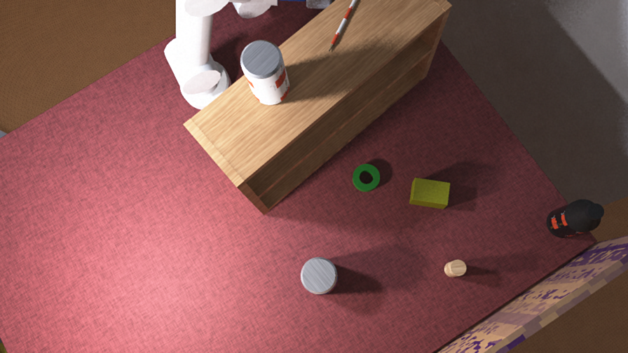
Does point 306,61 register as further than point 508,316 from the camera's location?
No

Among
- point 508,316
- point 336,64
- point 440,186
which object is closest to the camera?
point 336,64

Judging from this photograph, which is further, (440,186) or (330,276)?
(440,186)

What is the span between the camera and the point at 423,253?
118.4cm

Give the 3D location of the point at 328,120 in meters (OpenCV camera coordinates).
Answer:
(0.029, -0.113, 1.091)

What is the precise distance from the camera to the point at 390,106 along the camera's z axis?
1.262m

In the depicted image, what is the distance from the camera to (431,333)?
1146mm

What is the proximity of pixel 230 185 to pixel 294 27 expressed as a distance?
42.3cm

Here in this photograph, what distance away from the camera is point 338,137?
1237 mm

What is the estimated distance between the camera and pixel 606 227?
1.980 m

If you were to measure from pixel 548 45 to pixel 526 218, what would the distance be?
60.6 centimetres

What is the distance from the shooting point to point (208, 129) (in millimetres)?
943

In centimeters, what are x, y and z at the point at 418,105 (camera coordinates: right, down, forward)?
(24.4, -16.7, 126.1)

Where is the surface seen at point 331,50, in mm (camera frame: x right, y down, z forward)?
(31, -227, 964)

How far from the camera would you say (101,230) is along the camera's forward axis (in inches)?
48.68

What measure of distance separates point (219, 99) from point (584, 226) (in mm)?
744

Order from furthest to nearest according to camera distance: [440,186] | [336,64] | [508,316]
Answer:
[440,186] → [508,316] → [336,64]

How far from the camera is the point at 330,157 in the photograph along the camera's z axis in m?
1.244

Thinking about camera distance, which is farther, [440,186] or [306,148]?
[440,186]

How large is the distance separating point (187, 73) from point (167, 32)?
1.251 m

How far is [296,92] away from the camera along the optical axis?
3.114 feet

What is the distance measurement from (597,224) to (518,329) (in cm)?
30.5

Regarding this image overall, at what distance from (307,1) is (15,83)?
5.311 ft
